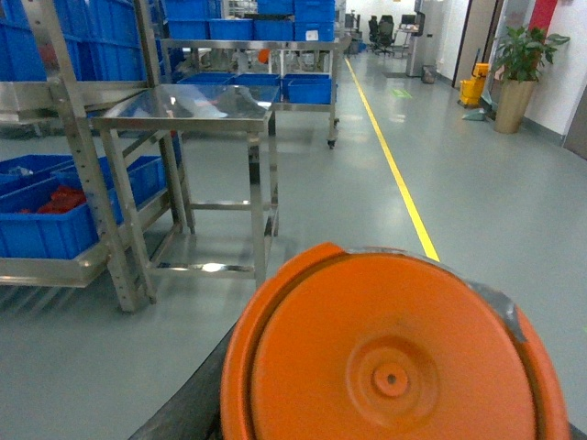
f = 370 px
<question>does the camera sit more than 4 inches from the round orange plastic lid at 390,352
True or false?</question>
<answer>False</answer>
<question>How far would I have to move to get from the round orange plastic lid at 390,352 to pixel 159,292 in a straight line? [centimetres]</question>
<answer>roughly 171.3 centimetres</answer>
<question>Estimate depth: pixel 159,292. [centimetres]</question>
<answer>Estimated at 163.8 centimetres.</answer>
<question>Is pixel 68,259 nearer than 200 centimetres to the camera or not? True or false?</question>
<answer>True</answer>
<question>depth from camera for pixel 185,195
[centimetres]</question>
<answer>Around 193.4 centimetres.</answer>
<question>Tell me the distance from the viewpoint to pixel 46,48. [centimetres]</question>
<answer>Roughly 98.0 centimetres.</answer>
